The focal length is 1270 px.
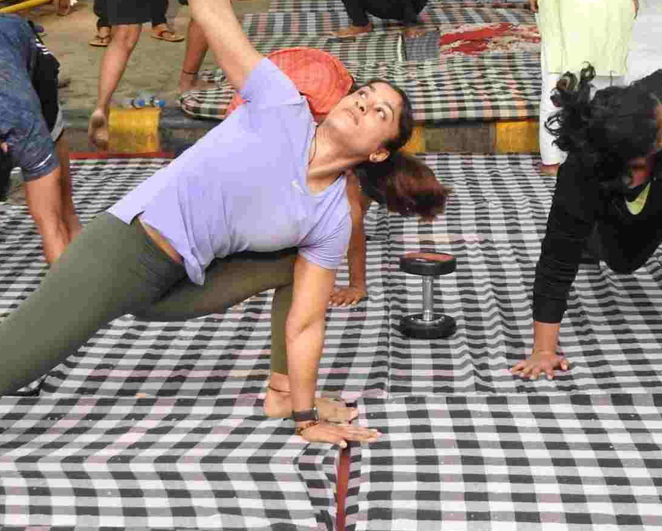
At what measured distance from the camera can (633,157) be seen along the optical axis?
321 cm

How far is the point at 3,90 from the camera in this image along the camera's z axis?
3.72 m

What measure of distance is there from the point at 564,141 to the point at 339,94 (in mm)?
623

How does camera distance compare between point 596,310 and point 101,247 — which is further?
point 596,310

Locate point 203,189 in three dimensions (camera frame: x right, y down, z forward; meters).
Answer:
(-0.29, -0.18, 2.93)

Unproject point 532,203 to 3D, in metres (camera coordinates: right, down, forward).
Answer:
(0.81, -0.25, 5.15)

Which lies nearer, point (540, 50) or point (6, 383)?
point (6, 383)

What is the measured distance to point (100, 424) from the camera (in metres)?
3.32

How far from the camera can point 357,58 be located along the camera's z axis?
22.3 feet

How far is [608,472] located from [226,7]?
4.67 ft

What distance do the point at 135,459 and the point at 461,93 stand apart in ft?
11.2

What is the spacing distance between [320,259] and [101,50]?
4.71 m

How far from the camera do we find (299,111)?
9.66ft

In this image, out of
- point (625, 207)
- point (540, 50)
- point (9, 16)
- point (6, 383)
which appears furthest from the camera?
point (540, 50)

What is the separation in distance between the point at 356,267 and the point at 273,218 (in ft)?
3.93

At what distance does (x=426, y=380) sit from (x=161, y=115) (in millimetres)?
2891

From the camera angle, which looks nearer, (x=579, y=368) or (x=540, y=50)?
(x=579, y=368)

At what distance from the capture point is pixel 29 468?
3005mm

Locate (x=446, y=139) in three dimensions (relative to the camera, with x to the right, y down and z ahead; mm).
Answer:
(536, -583, 5912)

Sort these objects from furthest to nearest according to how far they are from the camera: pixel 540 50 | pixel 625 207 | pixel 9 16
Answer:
1. pixel 540 50
2. pixel 9 16
3. pixel 625 207

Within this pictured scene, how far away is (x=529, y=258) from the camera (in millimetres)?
4514

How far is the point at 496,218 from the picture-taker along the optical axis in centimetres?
497

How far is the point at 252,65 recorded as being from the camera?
2.97 meters
